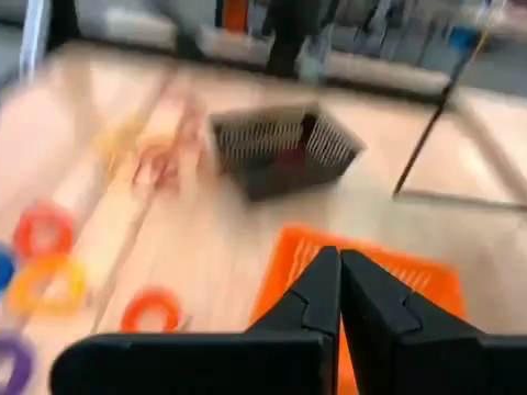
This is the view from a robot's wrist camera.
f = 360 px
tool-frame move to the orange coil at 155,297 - Left by 132 millimeters, down by 122 millimeters, forward by 147 millimeters.
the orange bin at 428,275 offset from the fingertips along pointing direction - 164 millimeters.
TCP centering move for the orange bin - Right by 96 millimeters, down by 112 millimeters.
